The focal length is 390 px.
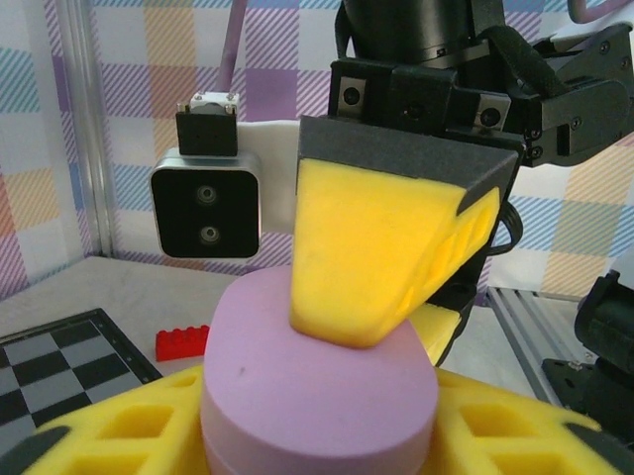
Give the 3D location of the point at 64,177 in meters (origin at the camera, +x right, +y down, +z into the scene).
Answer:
(-0.438, -0.109, 0.684)

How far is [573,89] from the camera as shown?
0.181 m

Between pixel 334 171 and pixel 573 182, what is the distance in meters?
0.667

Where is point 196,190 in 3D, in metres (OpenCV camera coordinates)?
(-0.043, -0.018, 0.146)

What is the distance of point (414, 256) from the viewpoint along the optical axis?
70 millimetres

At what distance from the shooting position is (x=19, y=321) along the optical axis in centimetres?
50.6

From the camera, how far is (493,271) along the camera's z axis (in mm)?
668

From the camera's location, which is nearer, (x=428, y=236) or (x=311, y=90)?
(x=428, y=236)

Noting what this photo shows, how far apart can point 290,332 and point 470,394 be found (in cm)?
3.4

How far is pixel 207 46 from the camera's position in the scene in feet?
2.101

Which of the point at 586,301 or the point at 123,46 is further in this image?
the point at 123,46

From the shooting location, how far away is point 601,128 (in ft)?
0.619

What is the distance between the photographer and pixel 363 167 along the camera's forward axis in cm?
7.7

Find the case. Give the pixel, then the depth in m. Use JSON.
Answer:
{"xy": [317, 381], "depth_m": 0.063}

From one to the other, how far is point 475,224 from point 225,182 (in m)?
0.092

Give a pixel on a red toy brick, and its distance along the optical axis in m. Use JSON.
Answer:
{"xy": [183, 341], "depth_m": 0.452}

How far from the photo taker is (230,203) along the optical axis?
0.150 m

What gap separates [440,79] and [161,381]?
0.359 feet

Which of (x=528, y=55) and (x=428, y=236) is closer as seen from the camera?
(x=428, y=236)
